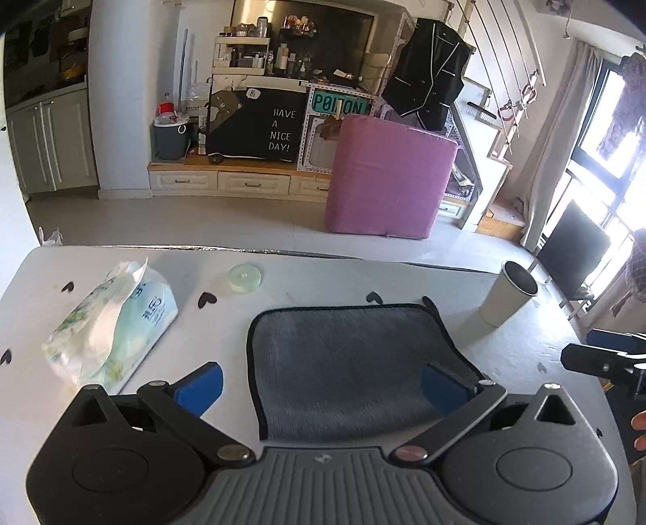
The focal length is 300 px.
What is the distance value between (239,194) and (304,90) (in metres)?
0.809

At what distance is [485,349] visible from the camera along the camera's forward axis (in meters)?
0.444

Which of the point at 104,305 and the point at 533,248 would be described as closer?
the point at 104,305

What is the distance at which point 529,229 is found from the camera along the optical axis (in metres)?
2.300

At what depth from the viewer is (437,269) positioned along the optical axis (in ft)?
1.846

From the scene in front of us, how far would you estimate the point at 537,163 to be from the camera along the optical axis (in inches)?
83.28

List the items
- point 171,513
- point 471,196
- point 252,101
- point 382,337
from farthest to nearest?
1. point 471,196
2. point 252,101
3. point 382,337
4. point 171,513

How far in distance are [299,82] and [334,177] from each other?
0.633 meters

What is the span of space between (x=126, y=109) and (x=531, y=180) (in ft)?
11.018

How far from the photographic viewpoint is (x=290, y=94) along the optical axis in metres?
1.495

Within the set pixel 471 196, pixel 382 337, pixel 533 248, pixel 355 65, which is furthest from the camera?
pixel 533 248

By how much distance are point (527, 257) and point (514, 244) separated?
0.585ft

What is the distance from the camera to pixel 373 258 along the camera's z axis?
1.754 meters

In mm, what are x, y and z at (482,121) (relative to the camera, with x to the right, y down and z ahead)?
(1091, -1179, 1594)

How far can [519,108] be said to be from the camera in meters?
1.480

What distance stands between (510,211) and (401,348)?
2.731 metres

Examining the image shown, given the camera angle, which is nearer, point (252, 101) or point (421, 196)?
point (252, 101)

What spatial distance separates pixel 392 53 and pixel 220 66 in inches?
39.60

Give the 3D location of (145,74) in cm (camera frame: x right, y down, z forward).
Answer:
(-104.9, -130.8, 119.1)

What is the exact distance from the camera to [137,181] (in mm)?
1677

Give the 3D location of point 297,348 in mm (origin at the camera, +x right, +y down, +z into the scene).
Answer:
(-31, 68, 374)

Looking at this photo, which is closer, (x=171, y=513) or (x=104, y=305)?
(x=171, y=513)

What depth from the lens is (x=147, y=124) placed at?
1447 millimetres
